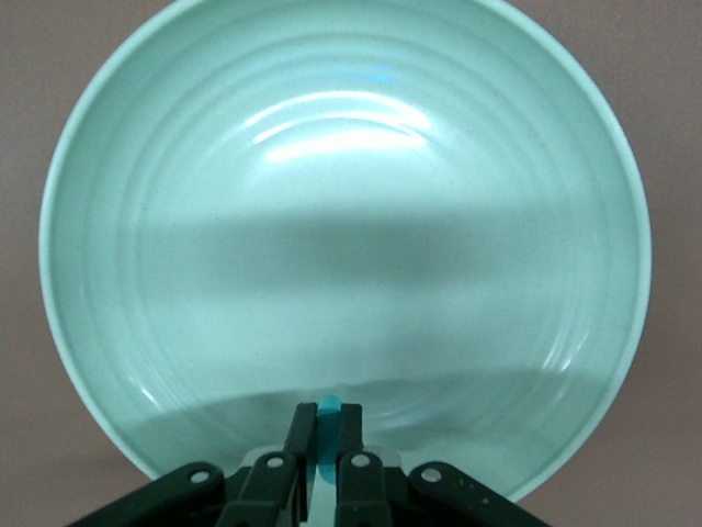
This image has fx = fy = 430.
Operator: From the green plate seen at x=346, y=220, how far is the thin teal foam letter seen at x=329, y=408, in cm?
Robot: 6.8 cm
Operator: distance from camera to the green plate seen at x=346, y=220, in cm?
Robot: 15.4 cm
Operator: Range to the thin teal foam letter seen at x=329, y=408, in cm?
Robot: 15.2 cm
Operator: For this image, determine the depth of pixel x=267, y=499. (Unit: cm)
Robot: 9.7 cm
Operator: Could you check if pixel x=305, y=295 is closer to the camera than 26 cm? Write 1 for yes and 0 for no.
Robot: 1
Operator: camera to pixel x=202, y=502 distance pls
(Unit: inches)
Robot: 4.1 in
